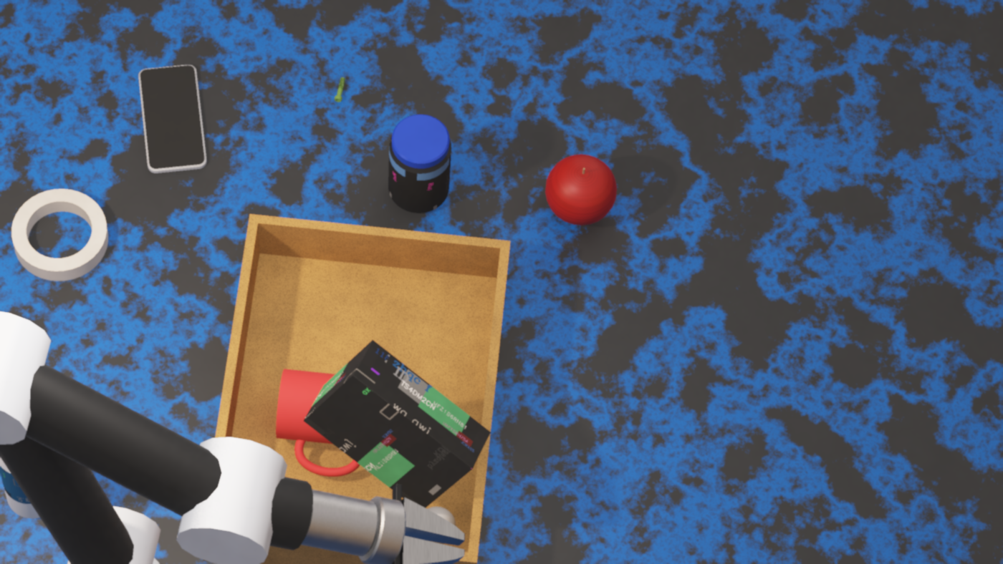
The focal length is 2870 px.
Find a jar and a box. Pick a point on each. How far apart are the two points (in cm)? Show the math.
Jar: at (419, 164), depth ≈ 327.9 cm
Box: at (397, 425), depth ≈ 306.9 cm
Offset across the image ≈ 28.9 cm
Depth offset = 327.9 - 306.9 = 21.0 cm
Distance = sqrt(offset across the image^2 + depth offset^2) = sqrt(28.9^2 + 21.0^2) = 35.7 cm
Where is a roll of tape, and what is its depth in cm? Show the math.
Location: (55, 205)
Opposite edges: (14, 244), (106, 225)
Size in the image = sqrt((106 - 14)^2 + (244 - 225)^2) = 94 px
Actual size ≈ 10.7 cm
Distance from the camera = focal length * actual size / size in the image = 2870 * 10.7 / 94 = 326.7 cm
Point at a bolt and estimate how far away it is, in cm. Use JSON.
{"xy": [339, 90], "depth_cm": 344.6}
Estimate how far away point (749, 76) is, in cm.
349.1
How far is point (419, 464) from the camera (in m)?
3.095
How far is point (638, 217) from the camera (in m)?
3.391
